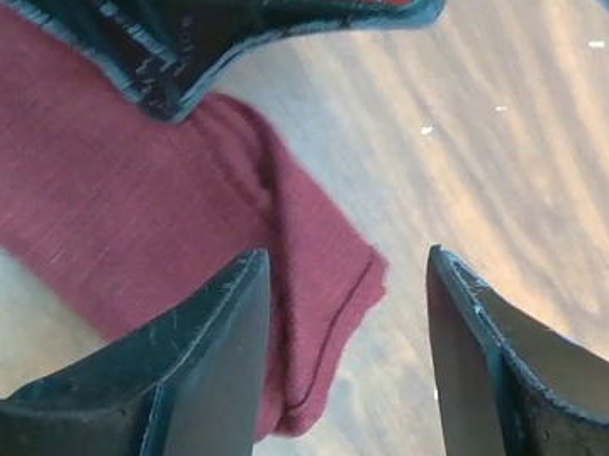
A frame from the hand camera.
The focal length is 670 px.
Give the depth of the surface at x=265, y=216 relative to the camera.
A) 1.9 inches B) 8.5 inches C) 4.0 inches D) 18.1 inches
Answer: B) 8.5 inches
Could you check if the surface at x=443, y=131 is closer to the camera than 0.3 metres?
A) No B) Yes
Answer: B) Yes
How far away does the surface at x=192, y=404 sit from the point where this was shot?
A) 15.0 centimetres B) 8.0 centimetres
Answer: B) 8.0 centimetres
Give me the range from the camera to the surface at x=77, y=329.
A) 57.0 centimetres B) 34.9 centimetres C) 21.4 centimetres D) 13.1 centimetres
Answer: C) 21.4 centimetres
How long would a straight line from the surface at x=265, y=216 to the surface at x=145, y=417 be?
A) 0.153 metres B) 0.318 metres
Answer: A) 0.153 metres
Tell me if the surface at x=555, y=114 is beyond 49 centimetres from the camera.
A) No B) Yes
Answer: A) No
